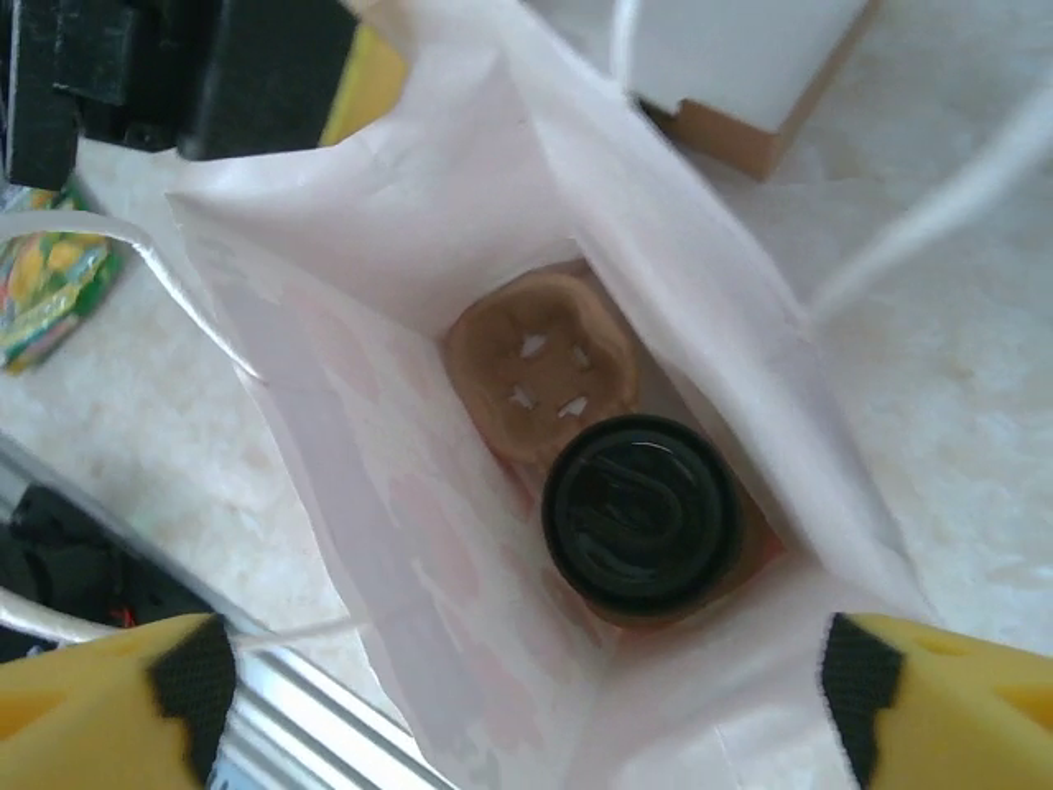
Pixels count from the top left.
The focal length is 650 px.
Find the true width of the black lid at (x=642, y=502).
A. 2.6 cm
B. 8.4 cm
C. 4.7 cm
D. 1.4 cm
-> B
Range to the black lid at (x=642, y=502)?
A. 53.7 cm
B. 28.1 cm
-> B
